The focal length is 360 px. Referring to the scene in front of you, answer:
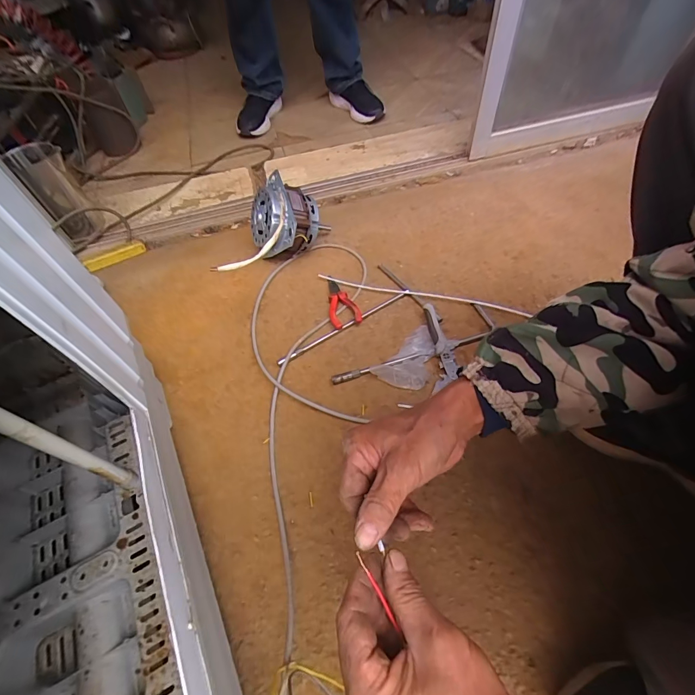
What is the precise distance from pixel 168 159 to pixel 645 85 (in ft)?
4.614

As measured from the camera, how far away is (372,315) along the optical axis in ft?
2.213

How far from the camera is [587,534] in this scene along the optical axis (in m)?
0.454

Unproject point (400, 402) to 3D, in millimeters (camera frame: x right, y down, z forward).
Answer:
(82, 86, 568)

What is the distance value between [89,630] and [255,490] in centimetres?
21.2

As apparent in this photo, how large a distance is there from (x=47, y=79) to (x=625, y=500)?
1.723 metres

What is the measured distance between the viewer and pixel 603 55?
951mm

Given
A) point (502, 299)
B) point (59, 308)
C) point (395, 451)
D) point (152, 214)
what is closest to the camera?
point (395, 451)

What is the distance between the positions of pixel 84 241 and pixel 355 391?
863 mm

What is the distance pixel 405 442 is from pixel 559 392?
0.400 ft

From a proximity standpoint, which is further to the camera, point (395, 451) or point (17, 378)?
point (17, 378)

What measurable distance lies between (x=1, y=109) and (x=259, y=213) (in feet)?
3.222

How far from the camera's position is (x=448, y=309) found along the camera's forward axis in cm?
66.9

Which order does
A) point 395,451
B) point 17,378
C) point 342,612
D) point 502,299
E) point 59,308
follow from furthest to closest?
point 502,299
point 17,378
point 59,308
point 395,451
point 342,612

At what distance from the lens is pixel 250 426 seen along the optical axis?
56.9cm

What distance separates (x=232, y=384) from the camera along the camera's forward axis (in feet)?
2.023

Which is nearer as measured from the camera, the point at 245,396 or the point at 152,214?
the point at 245,396

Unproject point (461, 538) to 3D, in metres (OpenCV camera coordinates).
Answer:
(0.143, 0.240, 0.461)

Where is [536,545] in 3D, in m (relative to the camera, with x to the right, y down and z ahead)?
(0.234, 0.244, 0.454)

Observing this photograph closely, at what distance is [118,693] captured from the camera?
0.350 m

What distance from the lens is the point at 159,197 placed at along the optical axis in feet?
3.450

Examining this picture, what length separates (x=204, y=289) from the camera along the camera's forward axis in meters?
0.734
